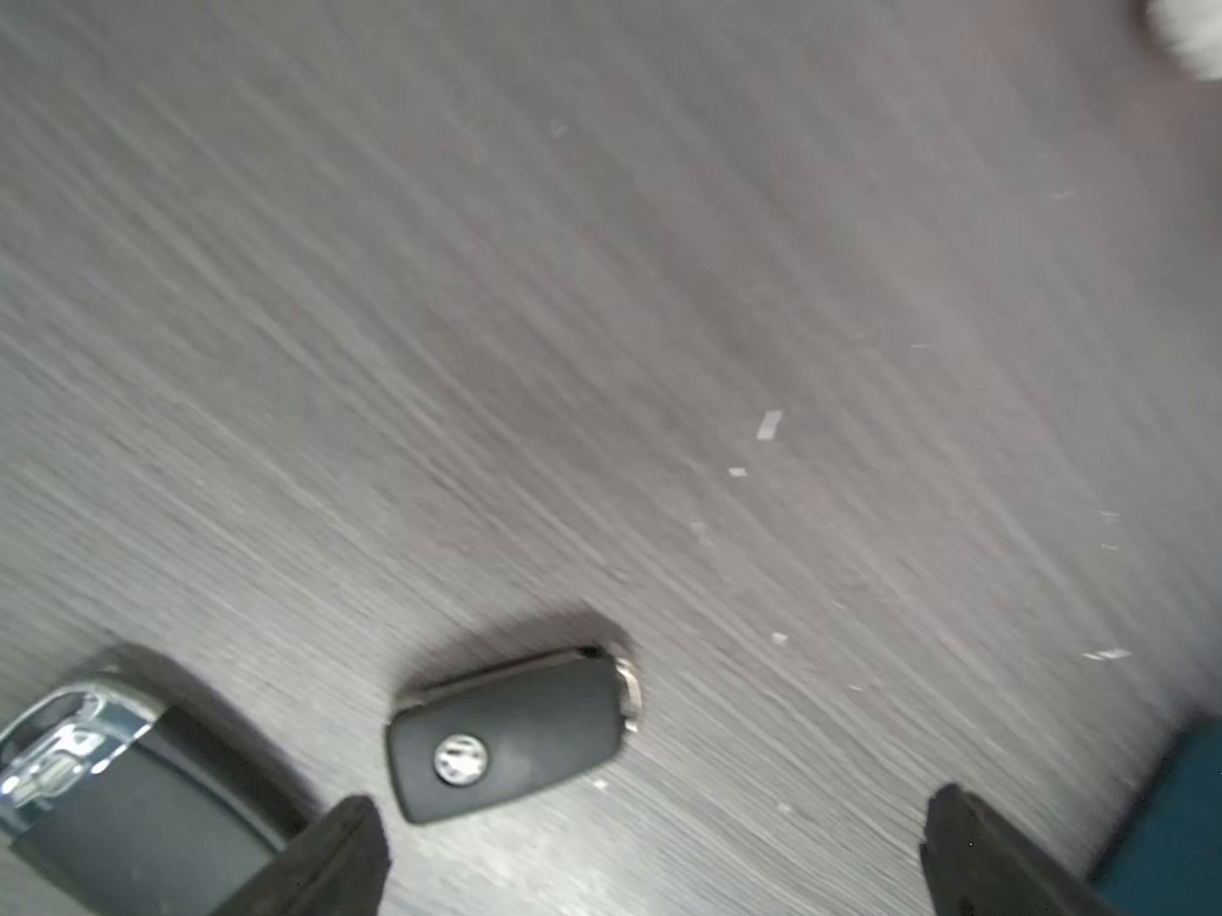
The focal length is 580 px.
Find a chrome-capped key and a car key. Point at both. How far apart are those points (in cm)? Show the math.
Chrome-capped key: at (99, 782), depth ≈ 13.2 cm
Car key: at (512, 735), depth ≈ 15.5 cm
Gap across the image ≈ 8.9 cm
Depth gap = 15.5 - 13.2 = 2.3 cm
Straight-line distance = sqrt(gap across the image^2 + depth gap^2) = sqrt(8.9^2 + 2.3^2) = 9.2 cm
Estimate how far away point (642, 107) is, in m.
0.168
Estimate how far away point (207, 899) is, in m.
0.141
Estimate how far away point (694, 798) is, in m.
0.193
